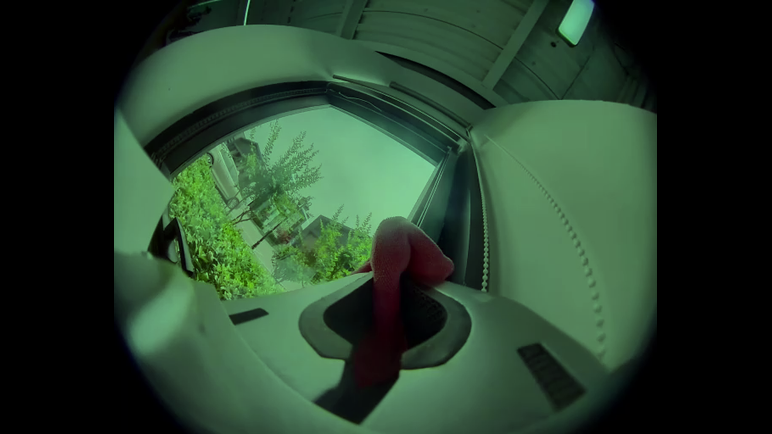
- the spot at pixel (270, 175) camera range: 220.8 cm.
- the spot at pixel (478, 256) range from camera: 11.3 cm.
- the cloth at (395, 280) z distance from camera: 8.9 cm.
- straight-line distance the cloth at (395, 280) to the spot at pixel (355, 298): 3.2 cm.
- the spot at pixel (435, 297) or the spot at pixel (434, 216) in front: The spot at pixel (435, 297).
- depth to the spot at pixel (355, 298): 7.1 cm.
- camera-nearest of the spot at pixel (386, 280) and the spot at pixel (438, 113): The spot at pixel (386, 280).
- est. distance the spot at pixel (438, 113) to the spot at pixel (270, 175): 332.9 cm.
